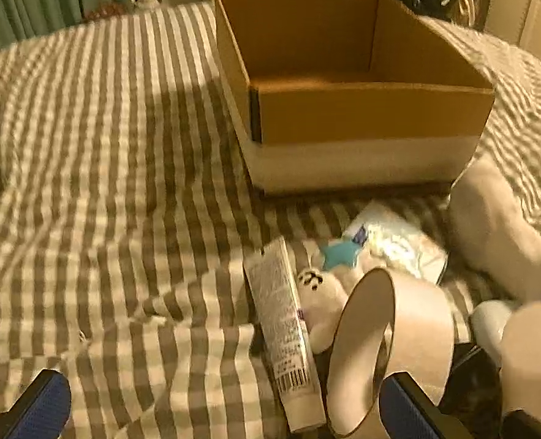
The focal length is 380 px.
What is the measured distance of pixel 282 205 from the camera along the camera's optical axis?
29.1 cm

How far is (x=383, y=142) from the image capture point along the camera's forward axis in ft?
0.81

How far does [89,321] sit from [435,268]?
241 millimetres

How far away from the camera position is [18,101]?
14.02 inches

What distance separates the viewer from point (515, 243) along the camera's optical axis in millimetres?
221

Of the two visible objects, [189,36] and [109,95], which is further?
[189,36]

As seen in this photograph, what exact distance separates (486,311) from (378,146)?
132 mm

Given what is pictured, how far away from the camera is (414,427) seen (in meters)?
0.08

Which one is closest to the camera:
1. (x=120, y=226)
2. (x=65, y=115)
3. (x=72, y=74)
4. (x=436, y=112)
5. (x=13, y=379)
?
(x=13, y=379)

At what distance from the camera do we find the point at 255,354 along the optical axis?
19.8 centimetres

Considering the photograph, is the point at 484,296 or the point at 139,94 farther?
the point at 139,94

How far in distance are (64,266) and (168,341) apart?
0.12 m

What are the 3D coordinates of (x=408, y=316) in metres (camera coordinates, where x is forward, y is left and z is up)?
(0.140, -0.056, -0.037)

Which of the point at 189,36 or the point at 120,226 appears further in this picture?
the point at 189,36

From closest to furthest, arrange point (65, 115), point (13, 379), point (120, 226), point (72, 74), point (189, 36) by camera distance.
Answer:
point (13, 379)
point (120, 226)
point (65, 115)
point (72, 74)
point (189, 36)

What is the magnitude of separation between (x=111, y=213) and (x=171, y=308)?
0.368ft

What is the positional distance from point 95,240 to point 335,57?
0.33 m

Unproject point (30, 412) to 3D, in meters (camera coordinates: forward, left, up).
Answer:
(0.069, 0.058, -0.046)

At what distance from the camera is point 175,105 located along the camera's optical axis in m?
0.38

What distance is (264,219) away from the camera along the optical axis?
0.29 m

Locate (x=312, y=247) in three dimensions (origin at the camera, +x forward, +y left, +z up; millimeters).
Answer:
(260, -29, -19)

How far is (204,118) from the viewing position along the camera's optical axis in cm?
37.3

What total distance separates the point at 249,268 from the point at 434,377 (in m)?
0.14
